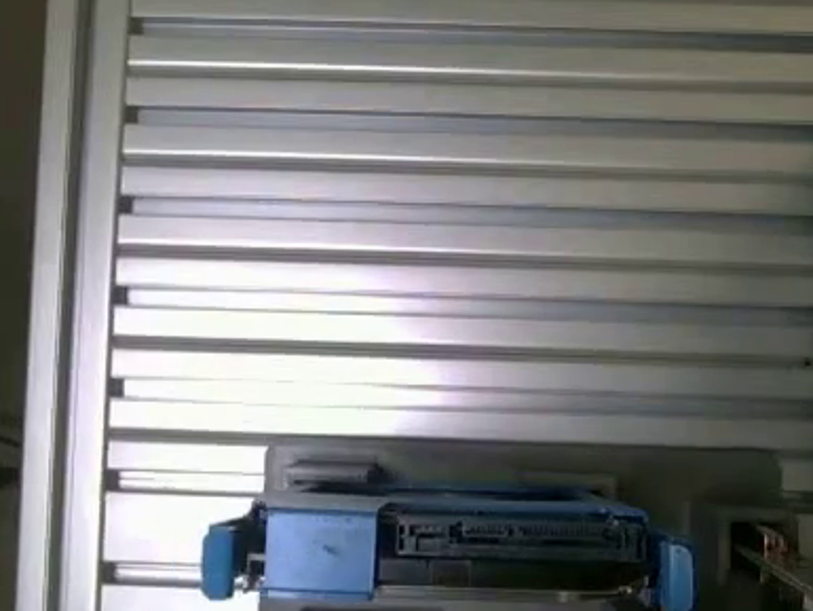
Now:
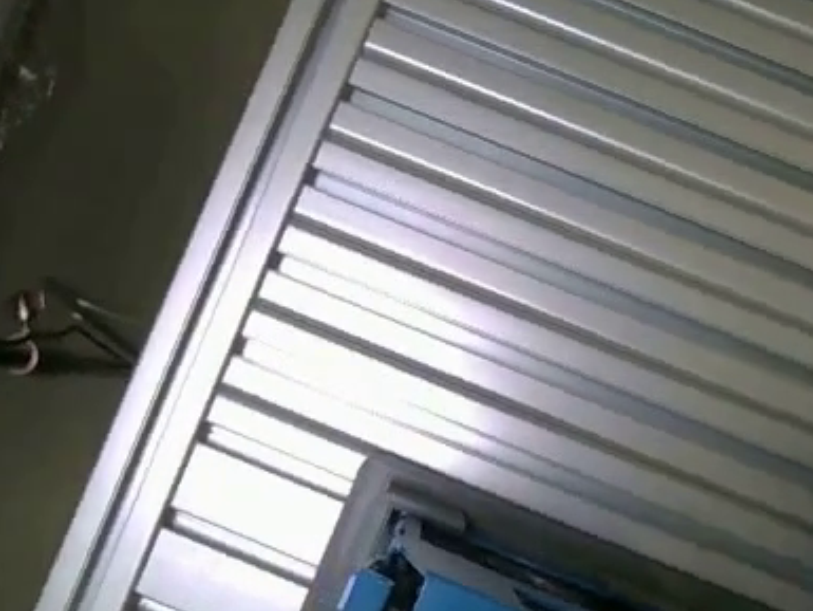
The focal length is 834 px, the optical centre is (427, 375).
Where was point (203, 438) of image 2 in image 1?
[114, 486]
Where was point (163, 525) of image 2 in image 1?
[104, 581]
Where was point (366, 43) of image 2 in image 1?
[130, 61]
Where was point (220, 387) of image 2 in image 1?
[111, 432]
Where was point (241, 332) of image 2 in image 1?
[111, 374]
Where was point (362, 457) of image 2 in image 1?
[267, 448]
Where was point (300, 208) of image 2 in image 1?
[125, 237]
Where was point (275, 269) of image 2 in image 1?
[124, 303]
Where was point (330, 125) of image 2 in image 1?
[124, 150]
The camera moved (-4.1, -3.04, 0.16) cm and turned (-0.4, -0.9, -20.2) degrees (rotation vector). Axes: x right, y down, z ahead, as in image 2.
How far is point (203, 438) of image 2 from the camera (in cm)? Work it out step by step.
Same point in image 1: (114, 486)
Lens distortion: small
With the camera's turn undone = (114, 486) rotated by (0.4, 0.9, 20.2) degrees = (111, 368)
Disparity in x = 111 - 203 = -92 px
Pixels from centre = 111 - 427 = -316 px
Depth = (focal length * move right - pixels from centre * move ahead) / disparity = (834 * (-4.1) - (-316) * 0.16) / (-92) = (-3419.4 - (-50.56)) / (-92) = -3368.84 / (-92) = 36.6 cm
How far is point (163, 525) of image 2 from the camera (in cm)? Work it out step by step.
Same point in image 1: (104, 581)
Lens distortion: small
With the camera's turn undone = (104, 581) rotated by (0.4, 0.9, 20.2) degrees = (69, 453)
Disparity in x = 69 - 163 = -94 px
Pixels from centre = 69 - 427 = -358 px
Depth = (focal length * move right - pixels from centre * move ahead) / disparity = (834 * (-4.1) - (-358) * 0.16) / (-94) = (-3419.4 - (-57.28)) / (-94) = -3362.12 / (-94) = 35.8 cm
